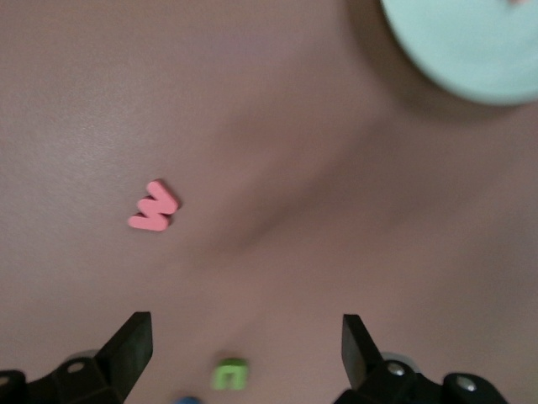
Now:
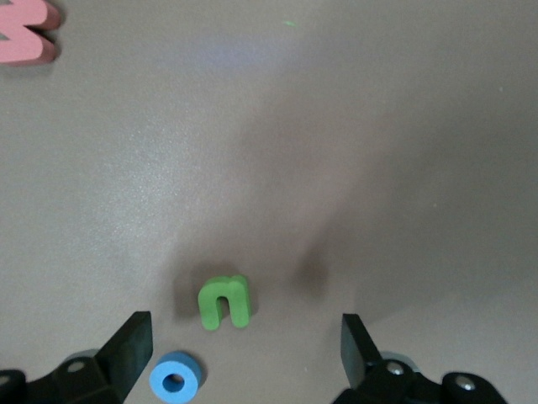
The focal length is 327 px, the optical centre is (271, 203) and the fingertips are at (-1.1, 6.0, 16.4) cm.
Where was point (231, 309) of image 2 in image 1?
[235, 381]
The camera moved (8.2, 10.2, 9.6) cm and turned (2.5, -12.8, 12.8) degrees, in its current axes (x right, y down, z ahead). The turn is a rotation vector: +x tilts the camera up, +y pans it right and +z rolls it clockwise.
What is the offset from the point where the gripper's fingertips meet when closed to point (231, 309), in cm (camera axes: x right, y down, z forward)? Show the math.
Match in image 1: (235, 381)
Lens distortion: small
Without the rotation = (235, 381) rotated by (-2.5, 12.8, -12.8) degrees = (352, 398)
Shift in x = 352 - 231 = 121 px
Pixels from centre = 352 - 271 = 81 px
Depth = (focal length * move right - pixels from centre * move ahead) / shift = (327 * 8.2 - 81 * 9.6) / 121 = (2681.4 - 777.6) / 121 = 1903.8 / 121 = 15.7 cm
Right of the camera = (x - centre x) * depth / focal length = (231 - 271) * 15.7 / 327 = -1.9 cm
Down from the camera = (y - centre y) * depth / focal length = (309 - 203) * 15.7 / 327 = 5.1 cm
From the fingertips = (right, down, depth) - fingertips = (-1.9, 5.1, 15.7) - (-1.1, 6.0, 16.4) = (-0.8, -0.9, -0.7) cm
Between the fingers? yes
